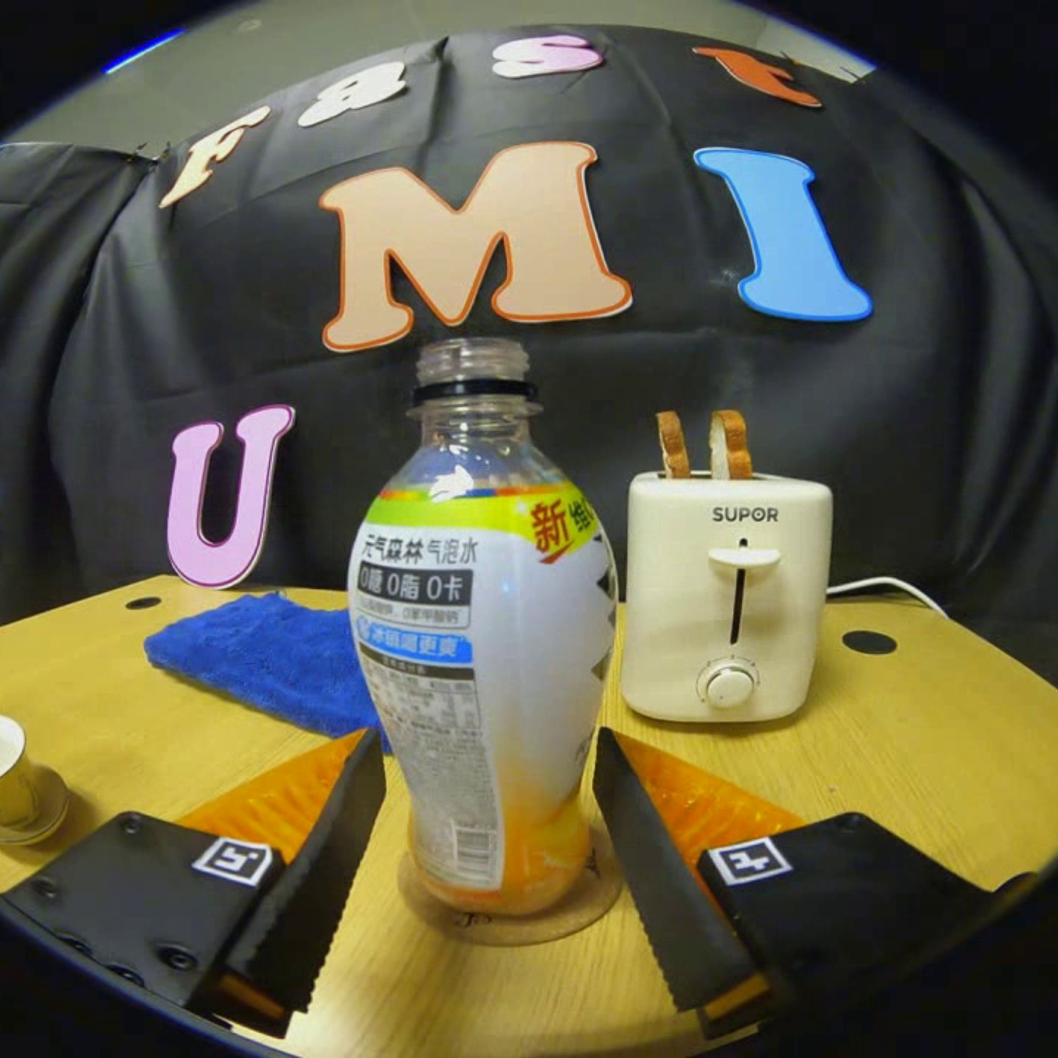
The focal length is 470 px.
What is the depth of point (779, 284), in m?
0.392
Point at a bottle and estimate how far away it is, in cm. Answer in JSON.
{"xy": [479, 585], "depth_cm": 8.9}
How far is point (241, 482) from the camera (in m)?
0.647
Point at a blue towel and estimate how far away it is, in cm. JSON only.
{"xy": [265, 648], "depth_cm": 33.9}
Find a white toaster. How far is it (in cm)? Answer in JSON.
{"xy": [728, 538], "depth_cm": 25.2}
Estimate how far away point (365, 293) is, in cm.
52.3
